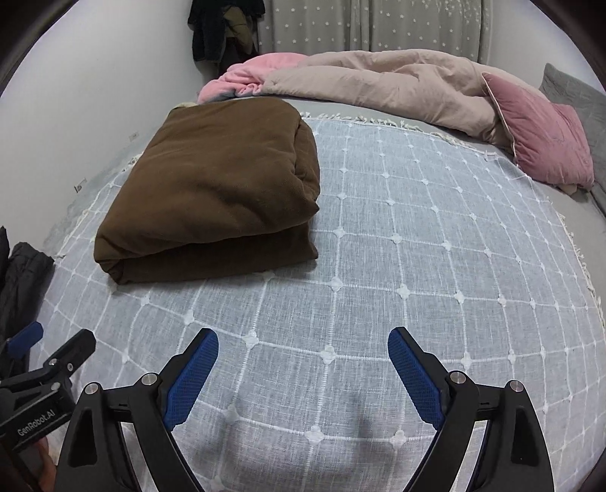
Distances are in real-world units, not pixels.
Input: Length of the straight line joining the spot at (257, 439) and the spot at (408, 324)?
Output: About 6.6 inches.
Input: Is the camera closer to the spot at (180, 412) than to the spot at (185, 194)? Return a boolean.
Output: True
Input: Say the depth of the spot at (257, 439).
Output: About 5.6 inches.
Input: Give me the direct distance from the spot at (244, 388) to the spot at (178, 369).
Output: About 4.4 inches.
